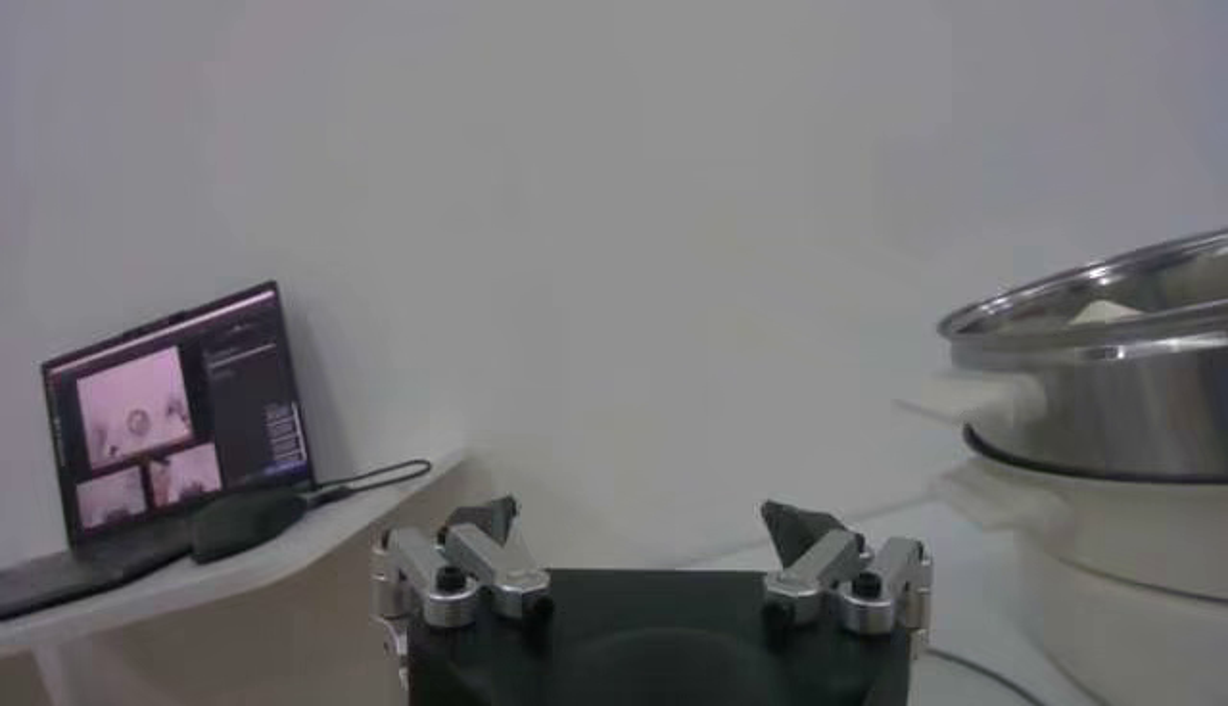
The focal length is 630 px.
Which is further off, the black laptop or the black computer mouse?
the black laptop
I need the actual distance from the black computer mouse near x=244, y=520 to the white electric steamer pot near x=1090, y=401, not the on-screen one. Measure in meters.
0.587 metres
